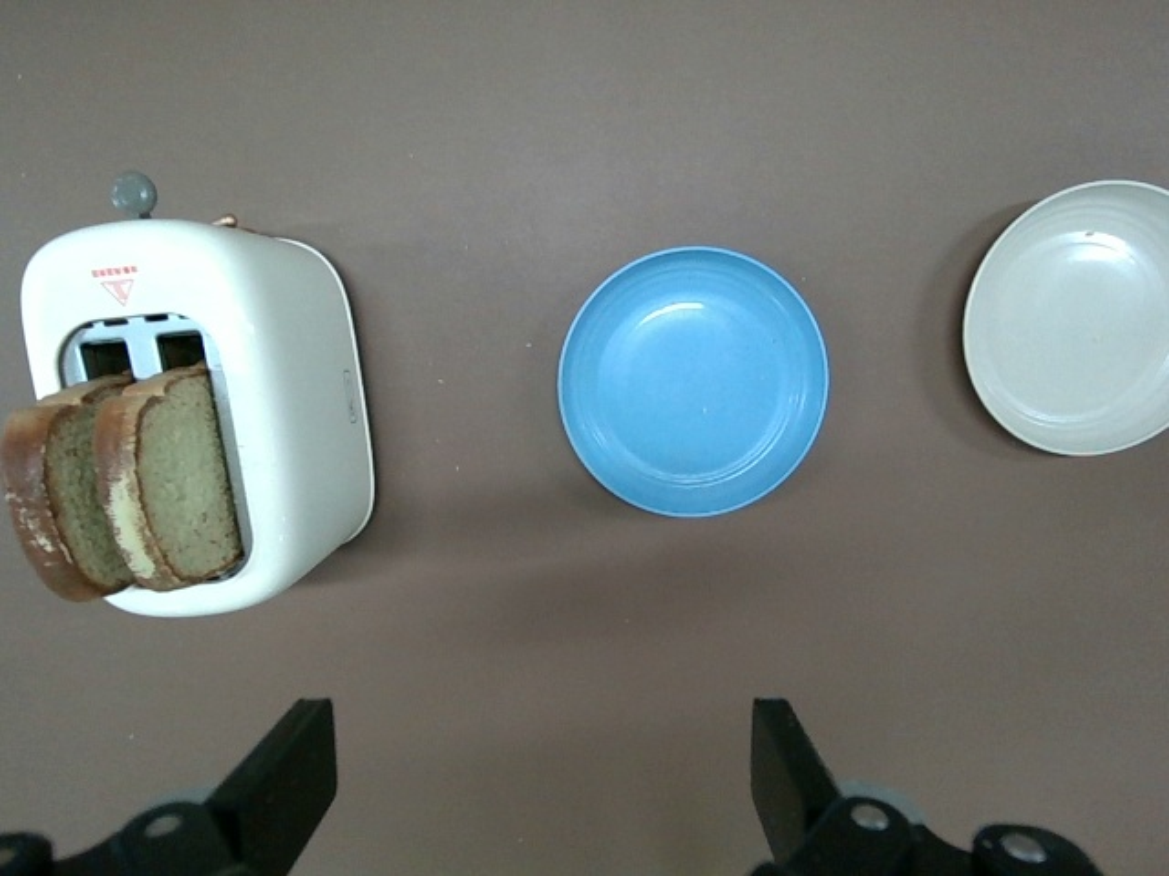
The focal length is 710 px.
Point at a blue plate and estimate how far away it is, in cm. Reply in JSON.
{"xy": [691, 360], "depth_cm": 53.2}
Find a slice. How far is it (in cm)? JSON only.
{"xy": [46, 448], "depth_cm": 31.8}
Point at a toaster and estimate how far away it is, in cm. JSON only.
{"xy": [143, 296], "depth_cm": 37.1}
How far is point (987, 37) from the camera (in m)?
0.499
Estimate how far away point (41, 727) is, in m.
0.591
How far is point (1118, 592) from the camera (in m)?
0.570
